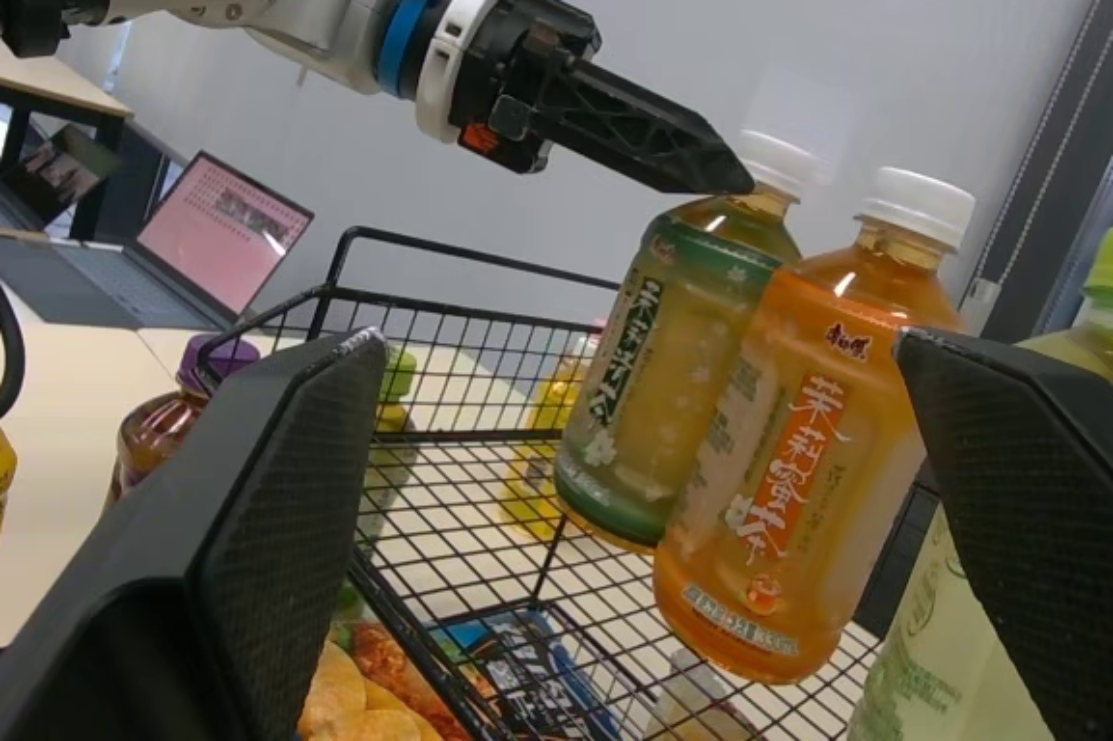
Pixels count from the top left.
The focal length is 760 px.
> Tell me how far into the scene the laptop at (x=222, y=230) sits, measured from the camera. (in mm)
The estimated depth of the laptop at (x=222, y=230) from the camera is 1153 mm.
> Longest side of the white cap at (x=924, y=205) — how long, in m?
Based on the photo, the length of the white cap at (x=924, y=205) is estimated at 0.028 m.
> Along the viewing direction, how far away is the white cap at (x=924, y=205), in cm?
The white cap at (x=924, y=205) appears at a camera distance of 21.6 cm.
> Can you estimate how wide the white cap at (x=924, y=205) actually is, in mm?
The white cap at (x=924, y=205) is approximately 16 mm in width.
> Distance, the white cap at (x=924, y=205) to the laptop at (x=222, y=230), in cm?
As the crow flies, the white cap at (x=924, y=205) to the laptop at (x=222, y=230) is 114.8 cm.
